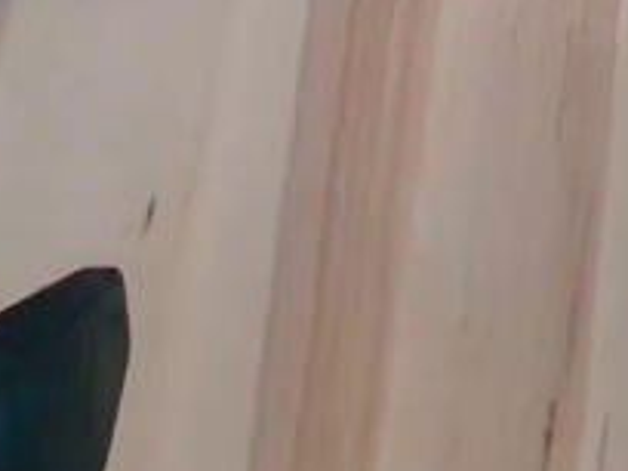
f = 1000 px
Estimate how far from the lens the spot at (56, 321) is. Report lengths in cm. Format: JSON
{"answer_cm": 9.1}
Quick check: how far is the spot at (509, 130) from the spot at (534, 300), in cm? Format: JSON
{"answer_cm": 3.8}
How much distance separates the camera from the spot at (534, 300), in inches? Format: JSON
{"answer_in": 8.5}
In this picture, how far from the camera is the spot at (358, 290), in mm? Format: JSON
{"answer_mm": 211}
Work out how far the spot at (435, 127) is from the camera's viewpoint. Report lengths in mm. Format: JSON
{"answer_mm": 218}
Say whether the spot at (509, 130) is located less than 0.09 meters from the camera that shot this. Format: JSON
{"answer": false}
